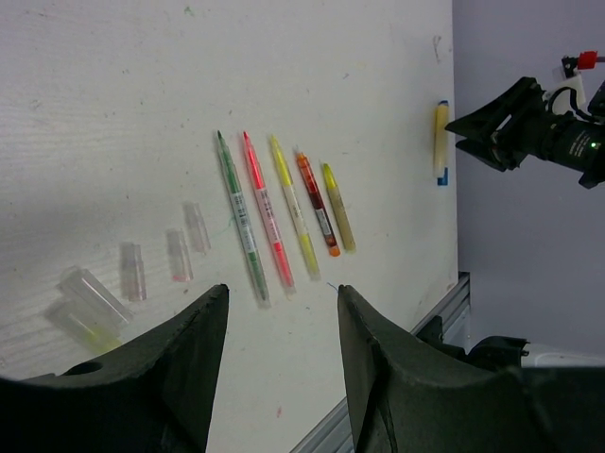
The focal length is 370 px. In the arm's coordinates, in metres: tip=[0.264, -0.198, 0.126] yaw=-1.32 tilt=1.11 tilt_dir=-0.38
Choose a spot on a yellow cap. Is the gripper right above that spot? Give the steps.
Yellow cap: at (278, 156)
Spot straight below the gripper: (142, 265)
Gap right in the picture ≈ 0.115 m
Gap up in the picture ≈ 0.081 m
Picture right, in the arm's axes = (cos(yaw), sin(yaw)) = (cos(-1.32), sin(-1.32)) = (0.248, -0.969)
Picture up, in the arm's axes = (-sin(yaw), cos(yaw)) = (0.969, 0.248)
Move = gap right × picture right + gap up × picture up = 0.115 × (0.248, -0.969) + 0.081 × (0.969, 0.248) = (0.107, -0.091) m
New position = tip + move = (0.264, -0.198) + (0.107, -0.091) = (0.371, -0.289) m
Length of the move = √(0.107² + (-0.091)²) = 0.140 m
Lined up (within 0.02 m)? 0.140 ≥ 0.02, so no
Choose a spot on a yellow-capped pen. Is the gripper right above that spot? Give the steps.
Yellow-capped pen: at (328, 176)
Spot straight below the gripper: (142, 265)
Gap right in the picture ≈ 0.186 m
Gap up in the picture ≈ 0.070 m
Picture right, in the arm's axes = (cos(yaw), sin(yaw)) = (cos(-1.32), sin(-1.32)) = (0.248, -0.969)
Picture up, in the arm's axes = (-sin(yaw), cos(yaw)) = (0.969, 0.248)
Move = gap right × picture right + gap up × picture up = 0.186 × (0.248, -0.969) + 0.070 × (0.969, 0.248) = (0.114, -0.163) m
New position = tip + move = (0.264, -0.198) + (0.114, -0.163) = (0.378, -0.361) m
Length of the move = √(0.114² + (-0.163)²) = 0.199 m
Lined up (within 0.02 m)? 0.199 ≥ 0.02, so no
